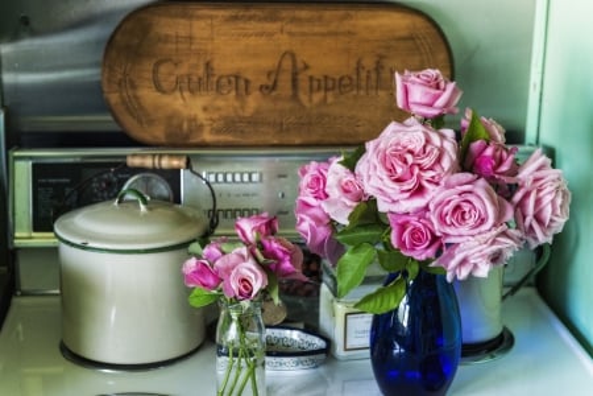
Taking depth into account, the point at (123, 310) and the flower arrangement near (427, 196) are 1.6 ft apart.
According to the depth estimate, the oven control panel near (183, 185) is 6.7 ft from the camera.
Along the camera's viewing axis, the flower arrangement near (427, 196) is 5.3 ft out.
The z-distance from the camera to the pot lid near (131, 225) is 6.0 ft.
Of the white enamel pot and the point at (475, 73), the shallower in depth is the white enamel pot.
